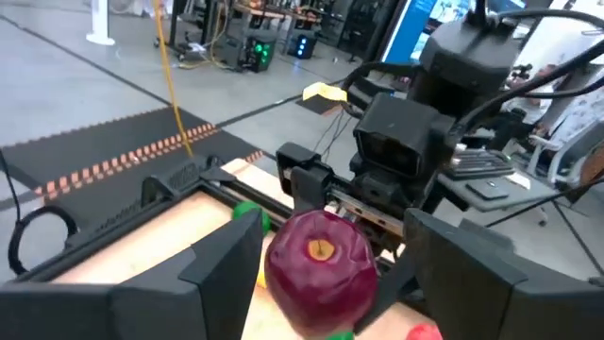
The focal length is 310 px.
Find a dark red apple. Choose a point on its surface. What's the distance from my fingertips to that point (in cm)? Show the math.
Where the fingertips would meet: pixel (332, 226), depth: about 11.0 cm
Dark red apple: pixel (319, 263), depth: about 16.0 cm
Forward = object depth - fingertip depth = 16.0 - 11.0 = 5.0 cm
Right of the fingertips: about -0.2 cm
Down from the fingertips: about 2.8 cm
Distance = sqrt(forward^2 + right^2 + down^2) = sqrt(5.0^2 + (-0.2)^2 + 2.8^2) = 5.7 cm
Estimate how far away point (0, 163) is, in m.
1.57
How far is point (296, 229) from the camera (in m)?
0.17
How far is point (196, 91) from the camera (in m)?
3.22
